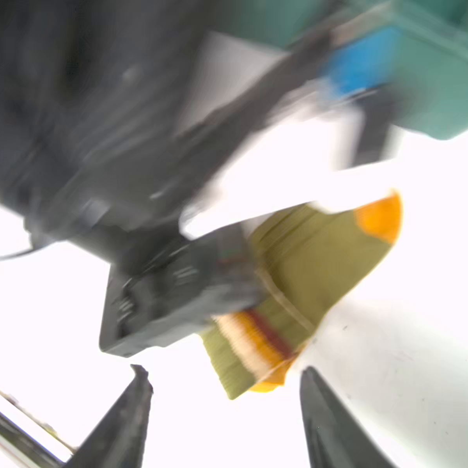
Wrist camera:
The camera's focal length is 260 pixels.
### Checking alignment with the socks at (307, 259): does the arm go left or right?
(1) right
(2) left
(1)

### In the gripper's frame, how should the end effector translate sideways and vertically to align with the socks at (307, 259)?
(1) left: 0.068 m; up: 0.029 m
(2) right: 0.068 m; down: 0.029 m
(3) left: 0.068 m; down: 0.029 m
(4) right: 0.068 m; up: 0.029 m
(2)

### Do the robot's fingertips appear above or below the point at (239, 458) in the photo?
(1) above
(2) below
(1)

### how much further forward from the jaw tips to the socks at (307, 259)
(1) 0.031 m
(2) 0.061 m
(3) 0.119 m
(3)

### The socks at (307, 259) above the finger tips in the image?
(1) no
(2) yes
(2)

